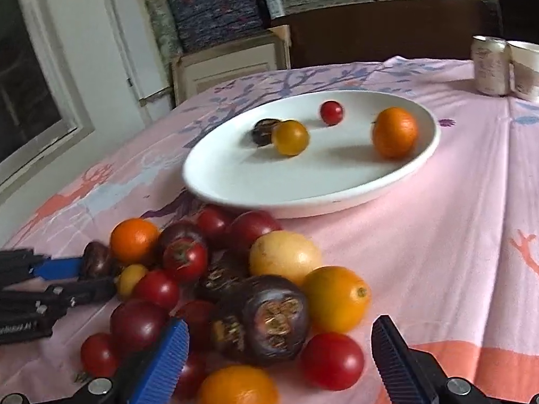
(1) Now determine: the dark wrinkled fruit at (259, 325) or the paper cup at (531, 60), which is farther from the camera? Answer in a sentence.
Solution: Comparing the dark wrinkled fruit at (259, 325) with the paper cup at (531, 60), the object at greater depth is the paper cup.
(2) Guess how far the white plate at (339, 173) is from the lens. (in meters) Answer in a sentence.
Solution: The white plate at (339, 173) is at a depth of 0.292 meters.
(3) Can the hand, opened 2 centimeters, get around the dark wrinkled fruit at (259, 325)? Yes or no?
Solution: no
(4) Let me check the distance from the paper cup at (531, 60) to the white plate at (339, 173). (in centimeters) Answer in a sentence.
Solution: The segment joining the paper cup at (531, 60) and the white plate at (339, 173) has a length of 35.9 centimeters.
